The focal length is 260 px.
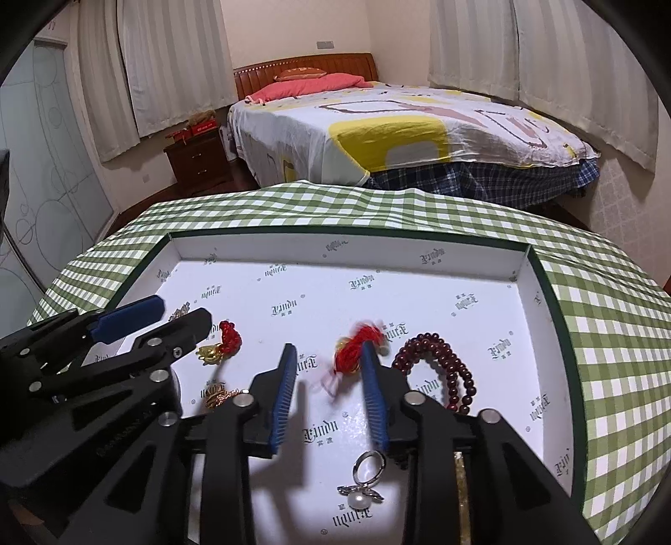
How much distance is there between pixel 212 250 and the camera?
0.227 meters

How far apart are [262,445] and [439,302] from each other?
0.472 ft

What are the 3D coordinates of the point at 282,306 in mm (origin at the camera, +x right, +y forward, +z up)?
(-32, 182, -13)

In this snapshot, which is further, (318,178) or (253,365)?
(318,178)

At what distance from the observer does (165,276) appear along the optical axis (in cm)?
22.9

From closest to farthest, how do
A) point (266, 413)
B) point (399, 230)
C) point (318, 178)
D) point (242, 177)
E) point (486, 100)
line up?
point (266, 413) < point (399, 230) < point (318, 178) < point (486, 100) < point (242, 177)

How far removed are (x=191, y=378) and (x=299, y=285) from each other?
0.343ft

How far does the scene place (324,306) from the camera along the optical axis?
6.97 inches

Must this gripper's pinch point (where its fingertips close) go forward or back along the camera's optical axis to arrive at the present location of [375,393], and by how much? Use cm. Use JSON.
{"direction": "back", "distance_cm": 4.4}

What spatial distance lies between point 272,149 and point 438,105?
1.580ft

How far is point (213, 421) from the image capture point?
6.5 centimetres

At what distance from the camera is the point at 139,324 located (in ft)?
0.423

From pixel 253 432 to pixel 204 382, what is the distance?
3.93 inches

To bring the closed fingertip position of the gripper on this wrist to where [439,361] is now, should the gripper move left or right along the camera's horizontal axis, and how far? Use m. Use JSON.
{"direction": "right", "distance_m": 0.060}

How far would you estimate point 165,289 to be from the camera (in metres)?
0.217

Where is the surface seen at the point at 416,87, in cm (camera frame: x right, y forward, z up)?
(69.6, 145.0, 155.8)

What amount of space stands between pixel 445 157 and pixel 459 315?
1.166 feet

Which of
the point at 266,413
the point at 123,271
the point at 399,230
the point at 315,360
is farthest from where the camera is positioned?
the point at 123,271

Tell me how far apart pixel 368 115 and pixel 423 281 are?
36.4 cm

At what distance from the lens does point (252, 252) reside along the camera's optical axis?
0.712 feet

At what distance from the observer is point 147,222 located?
0.416 m

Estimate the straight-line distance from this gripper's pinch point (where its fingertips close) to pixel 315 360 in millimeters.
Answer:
22

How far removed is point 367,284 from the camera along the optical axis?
7.29 inches

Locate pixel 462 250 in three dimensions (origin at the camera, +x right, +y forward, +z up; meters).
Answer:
(0.098, 0.165, 0.027)

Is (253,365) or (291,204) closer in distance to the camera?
(253,365)

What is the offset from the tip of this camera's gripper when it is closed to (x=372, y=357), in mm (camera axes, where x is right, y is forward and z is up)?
(18, -24, 7)

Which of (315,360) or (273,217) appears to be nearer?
(315,360)
